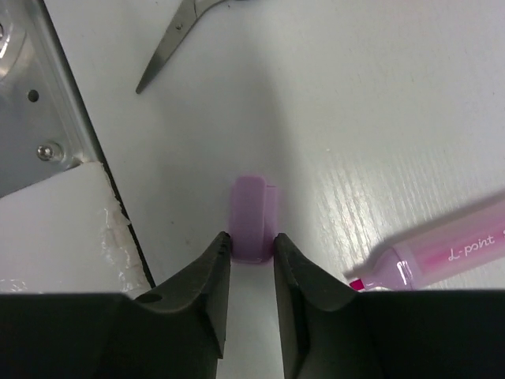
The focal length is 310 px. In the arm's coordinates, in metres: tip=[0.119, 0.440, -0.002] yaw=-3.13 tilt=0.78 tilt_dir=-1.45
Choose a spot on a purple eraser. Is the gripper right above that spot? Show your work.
Purple eraser: at (254, 229)
Going straight down, the gripper lands at: (252, 240)
Error right in the image: about 0.002 m
Error up in the image: about 0.007 m
Image right, in the arm's axes = (cos(yaw), sin(yaw)) = (cos(-3.13), sin(-3.13)) = (-1.000, -0.012)
Image up, in the arm's axes = (-sin(yaw), cos(yaw)) = (0.012, -1.000)
Move = error right * image right + error up * image up = 0.002 * (-1.000, -0.012) + 0.007 * (0.012, -1.000) = (-0.002, -0.007) m
New position = tip + move = (0.119, 0.440) + (-0.002, -0.007) = (0.117, 0.433) m
Length of the move = sqrt((-0.002)^2 + (-0.007)^2) = 0.007 m
Lined up (within 0.02 m)? 0.007 < 0.02, so yes
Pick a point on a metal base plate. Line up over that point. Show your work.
Metal base plate: at (31, 95)
Going straight down, the gripper lands at: (252, 240)
Error right in the image: about -0.111 m
Error up in the image: about 0.072 m
Image right, in the arm's axes = (cos(yaw), sin(yaw)) = (cos(-3.13), sin(-3.13)) = (-1.000, -0.012)
Image up, in the arm's axes = (-sin(yaw), cos(yaw)) = (0.012, -1.000)
Move = error right * image right + error up * image up = -0.111 * (-1.000, -0.012) + 0.072 * (0.012, -1.000) = (0.112, -0.071) m
New position = tip + move = (0.119, 0.440) + (0.112, -0.071) = (0.231, 0.369) m
Length of the move = sqrt(0.112^2 + (-0.071)^2) = 0.133 m
Lined up before the move (within 0.02 m)? 0.133 >= 0.02, so no
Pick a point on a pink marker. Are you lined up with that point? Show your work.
Pink marker: at (450, 249)
Going straight down, the gripper lands at: (252, 240)
Error right in the image: about 0.092 m
Error up in the image: about -0.003 m
Image right, in the arm's axes = (cos(yaw), sin(yaw)) = (cos(-3.13), sin(-3.13)) = (-1.000, -0.012)
Image up, in the arm's axes = (-sin(yaw), cos(yaw)) = (0.012, -1.000)
Move = error right * image right + error up * image up = 0.092 * (-1.000, -0.012) + (-0.003) * (0.012, -1.000) = (-0.092, 0.002) m
New position = tip + move = (0.119, 0.440) + (-0.092, 0.002) = (0.027, 0.442) m
Length of the move = sqrt((-0.092)^2 + 0.002^2) = 0.092 m
Lined up (within 0.02 m)? 0.092 >= 0.02, so no
